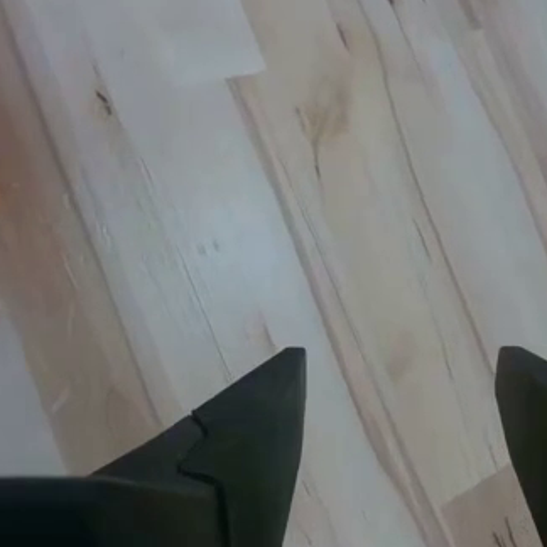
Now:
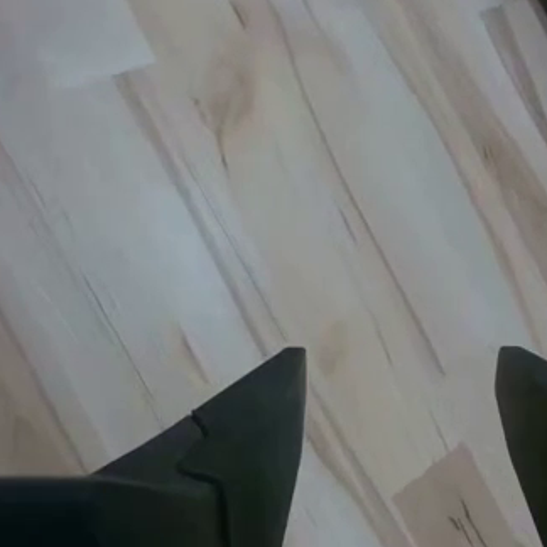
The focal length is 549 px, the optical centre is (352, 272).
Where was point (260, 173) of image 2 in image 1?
[349, 183]
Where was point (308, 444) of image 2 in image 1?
[369, 450]
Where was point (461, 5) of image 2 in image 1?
[543, 48]
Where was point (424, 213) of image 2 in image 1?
[494, 238]
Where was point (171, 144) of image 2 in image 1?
[272, 147]
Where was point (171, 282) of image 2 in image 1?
[259, 275]
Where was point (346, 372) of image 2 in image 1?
[410, 380]
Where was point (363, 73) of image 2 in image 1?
[449, 101]
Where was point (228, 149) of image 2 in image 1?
[322, 158]
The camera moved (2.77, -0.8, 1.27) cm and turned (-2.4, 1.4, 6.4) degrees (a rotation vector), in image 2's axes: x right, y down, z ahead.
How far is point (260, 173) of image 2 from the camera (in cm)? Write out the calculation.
In image 1: (349, 183)
Lens distortion: small
With the camera's turn undone = (349, 183) rotated by (2.4, -1.4, -6.4) degrees = (324, 161)
Shift in x = 324 - 260 = 64 px
Pixels from centre = 324 - 352 = -28 px
Depth = (focal length × move right - pixels from centre × move ahead) / shift = (549 × 2.77 - (-28) × 1.27) / 64 = (1520.73 - (-35.56)) / 64 = 1556.29 / 64 = 24.3 cm
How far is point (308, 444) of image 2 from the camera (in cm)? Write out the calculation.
In image 1: (369, 450)
Lens distortion: small
With the camera's turn undone = (369, 450) rotated by (2.4, -1.4, -6.4) degrees = (374, 423)
Shift in x = 374 - 308 = 66 px
Pixels from centre = 374 - 352 = 22 px
Depth = (focal length × move right - pixels from centre × move ahead) / shift = (549 × 2.77 - 22 × 1.27) / 66 = (1520.73 - 27.94) / 66 = 1492.79 / 66 = 22.6 cm
